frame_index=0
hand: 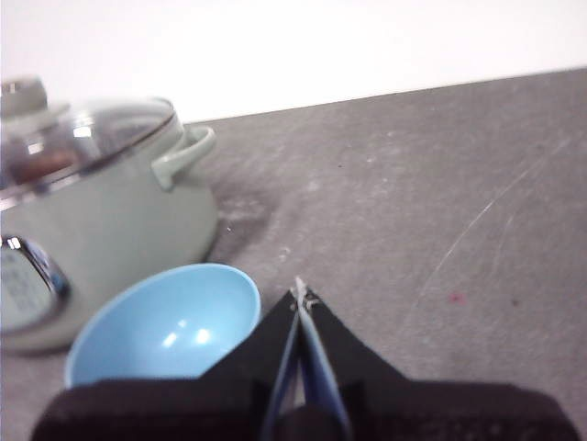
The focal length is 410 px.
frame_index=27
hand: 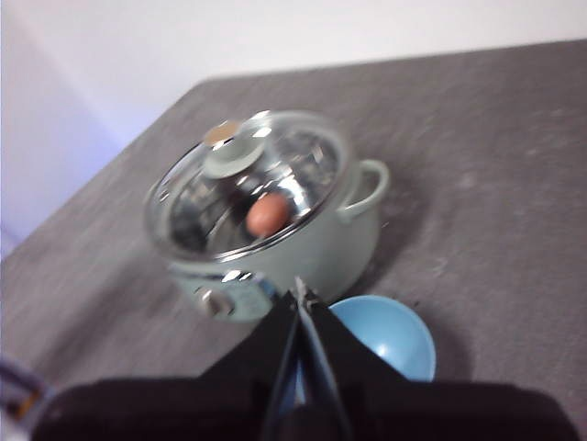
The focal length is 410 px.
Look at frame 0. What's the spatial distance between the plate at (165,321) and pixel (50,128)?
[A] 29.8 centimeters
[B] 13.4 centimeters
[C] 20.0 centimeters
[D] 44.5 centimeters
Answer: [C]
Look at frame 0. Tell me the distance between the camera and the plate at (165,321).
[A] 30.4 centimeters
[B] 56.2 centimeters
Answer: [A]
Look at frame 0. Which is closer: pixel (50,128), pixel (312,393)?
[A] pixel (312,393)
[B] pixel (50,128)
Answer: [A]
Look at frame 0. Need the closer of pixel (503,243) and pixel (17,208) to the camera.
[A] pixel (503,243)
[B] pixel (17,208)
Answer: [B]
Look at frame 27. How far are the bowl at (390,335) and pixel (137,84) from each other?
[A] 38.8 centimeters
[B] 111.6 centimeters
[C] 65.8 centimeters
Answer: [B]
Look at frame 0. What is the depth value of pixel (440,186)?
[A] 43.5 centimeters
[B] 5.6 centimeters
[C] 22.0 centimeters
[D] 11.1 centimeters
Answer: [A]
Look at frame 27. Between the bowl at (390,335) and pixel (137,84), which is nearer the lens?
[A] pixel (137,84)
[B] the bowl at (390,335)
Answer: [B]
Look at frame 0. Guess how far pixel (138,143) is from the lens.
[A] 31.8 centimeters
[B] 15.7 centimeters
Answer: [A]
